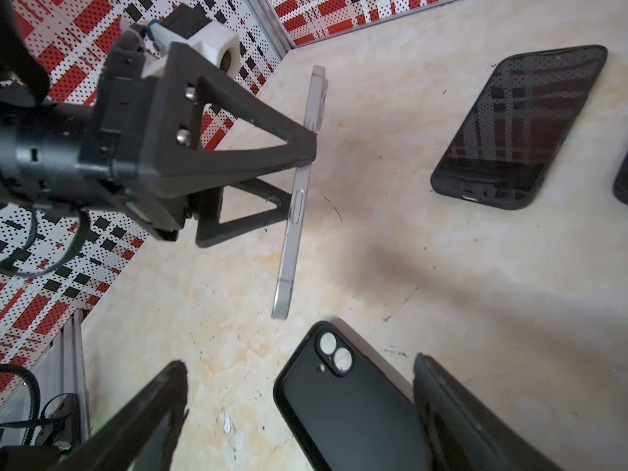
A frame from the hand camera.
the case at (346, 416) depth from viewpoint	7.5 in.
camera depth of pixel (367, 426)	7.1 in.
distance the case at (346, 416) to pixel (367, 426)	0.6 in.
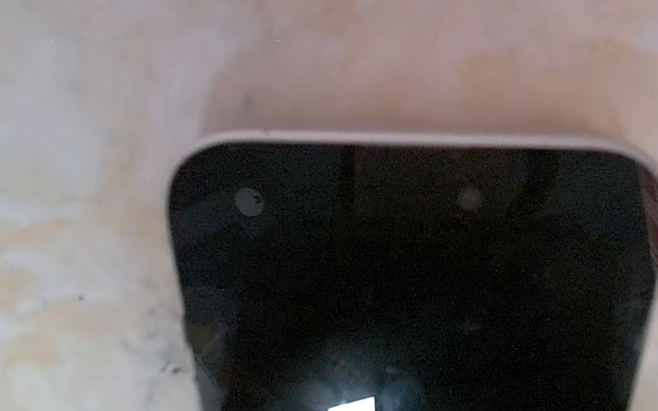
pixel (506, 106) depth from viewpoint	2.8 in.
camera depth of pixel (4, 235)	3.6 in.
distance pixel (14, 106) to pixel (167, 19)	1.1 in.
